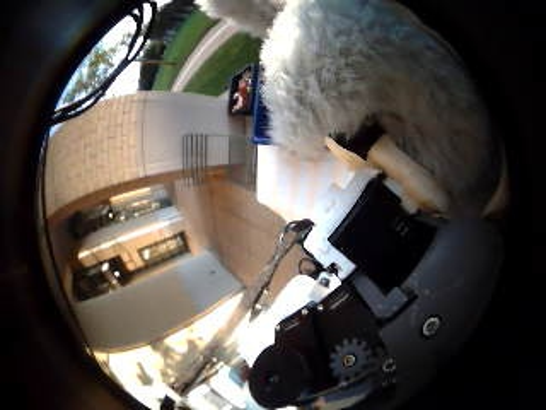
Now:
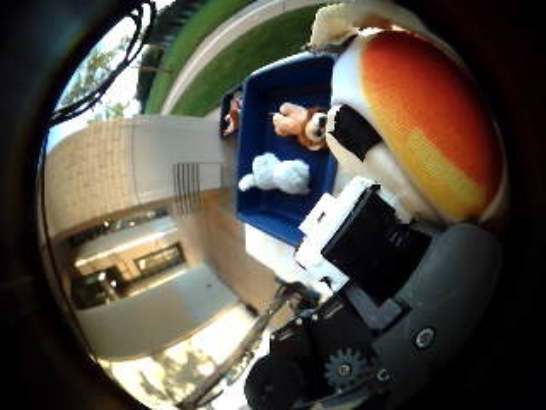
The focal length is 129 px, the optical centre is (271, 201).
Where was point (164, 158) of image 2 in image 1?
[174, 130]
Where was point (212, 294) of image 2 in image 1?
[215, 280]
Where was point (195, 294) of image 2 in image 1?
[198, 281]
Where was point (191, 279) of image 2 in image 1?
[195, 266]
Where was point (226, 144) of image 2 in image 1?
[234, 120]
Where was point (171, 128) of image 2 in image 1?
[182, 103]
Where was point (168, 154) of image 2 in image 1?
[177, 127]
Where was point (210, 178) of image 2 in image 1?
[219, 152]
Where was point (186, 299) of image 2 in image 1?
[189, 286]
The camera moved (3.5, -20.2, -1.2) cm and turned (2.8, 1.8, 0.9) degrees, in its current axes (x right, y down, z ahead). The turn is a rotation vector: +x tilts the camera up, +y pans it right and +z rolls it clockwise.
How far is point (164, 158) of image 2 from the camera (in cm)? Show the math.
Same point in image 1: (174, 130)
Lens distortion: too large to triangulate
Estimated depth ≈ 94.8 cm
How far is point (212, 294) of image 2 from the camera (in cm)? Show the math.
Same point in image 1: (215, 280)
Lens distortion: too large to triangulate
Estimated depth ≈ 277.8 cm
